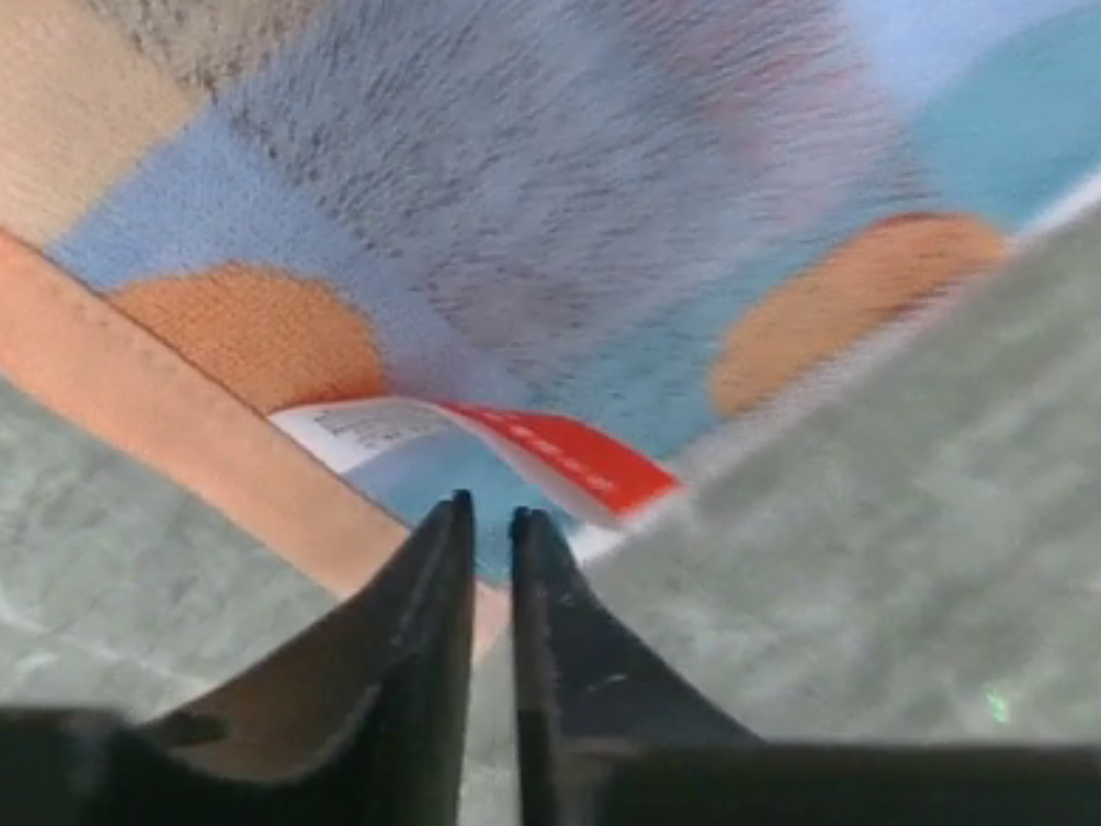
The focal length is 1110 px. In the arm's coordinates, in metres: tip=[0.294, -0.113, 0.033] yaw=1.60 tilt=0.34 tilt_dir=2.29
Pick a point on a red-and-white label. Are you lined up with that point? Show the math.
Red-and-white label: pixel (581, 465)
Where the gripper would land: (467, 452)
Offset right in the image: about 0.017 m
Offset up in the image: about -0.005 m
Image right, in the arm's axes = (cos(yaw), sin(yaw)) = (cos(1.60), sin(1.60)) = (-0.029, 1.000)
Image up, in the arm's axes = (-sin(yaw), cos(yaw)) = (-1.000, -0.029)
Move = offset right * image right + offset up * image up = 0.017 * (-0.029, 1.000) + (-0.005) * (-1.000, -0.029) = (0.005, 0.017) m
Goal = tip + move = (0.294, -0.113) + (0.005, 0.017) = (0.299, -0.096) m
Length of the move = sqrt(0.005^2 + 0.017^2) = 0.018 m
Lined up (within 0.02 m)? 0.018 < 0.02, so yes
